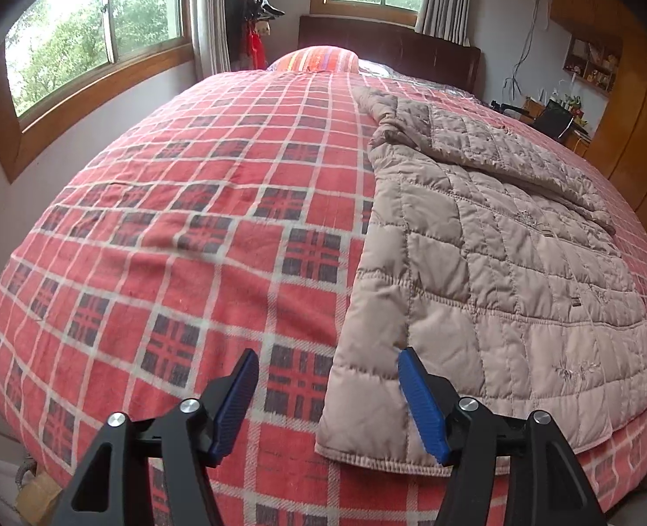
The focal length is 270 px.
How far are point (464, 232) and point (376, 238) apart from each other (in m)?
0.085

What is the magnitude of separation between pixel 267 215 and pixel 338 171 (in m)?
0.103

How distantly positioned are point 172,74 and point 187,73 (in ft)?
0.562

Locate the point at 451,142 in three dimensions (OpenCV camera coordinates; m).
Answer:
(0.168, -0.164, 0.307)

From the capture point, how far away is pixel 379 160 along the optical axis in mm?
288

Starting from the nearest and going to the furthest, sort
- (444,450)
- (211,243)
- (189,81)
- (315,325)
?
(444,450) < (315,325) < (211,243) < (189,81)

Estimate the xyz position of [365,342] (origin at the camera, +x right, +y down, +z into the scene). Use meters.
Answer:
(0.024, 0.045, 0.149)

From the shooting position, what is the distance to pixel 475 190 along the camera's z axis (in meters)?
0.252

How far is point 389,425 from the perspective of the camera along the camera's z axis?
120mm

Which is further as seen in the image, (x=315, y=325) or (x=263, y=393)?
(x=315, y=325)

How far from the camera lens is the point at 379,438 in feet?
0.379

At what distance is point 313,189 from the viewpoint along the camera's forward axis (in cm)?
26.5

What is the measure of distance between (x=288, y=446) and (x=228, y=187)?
0.244m

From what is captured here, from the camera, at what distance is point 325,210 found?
9.67 inches

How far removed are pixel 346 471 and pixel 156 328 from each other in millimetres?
161

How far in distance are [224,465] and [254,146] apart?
0.342 m

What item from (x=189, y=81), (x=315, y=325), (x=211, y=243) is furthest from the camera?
(x=189, y=81)

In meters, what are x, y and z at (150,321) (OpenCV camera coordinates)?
(-0.131, 0.042, 0.170)

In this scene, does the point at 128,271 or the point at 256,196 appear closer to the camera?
the point at 128,271

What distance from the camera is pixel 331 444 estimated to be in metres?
0.116

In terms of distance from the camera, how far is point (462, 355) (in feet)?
0.496

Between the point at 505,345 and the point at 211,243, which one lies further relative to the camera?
the point at 211,243

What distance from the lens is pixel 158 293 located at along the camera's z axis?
18.5 cm
